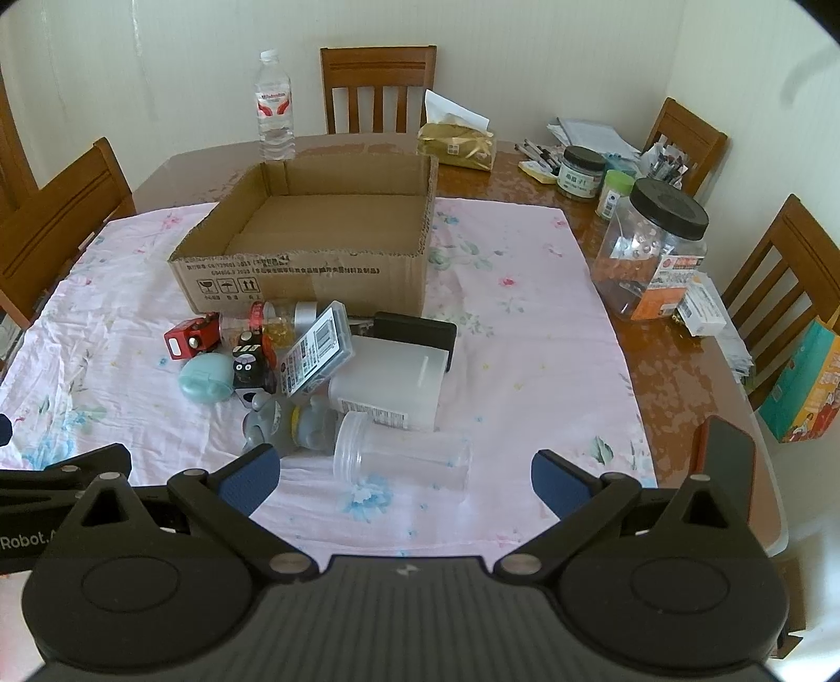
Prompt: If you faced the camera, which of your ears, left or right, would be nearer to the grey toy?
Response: Right.

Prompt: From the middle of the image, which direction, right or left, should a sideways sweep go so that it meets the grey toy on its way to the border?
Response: Left.

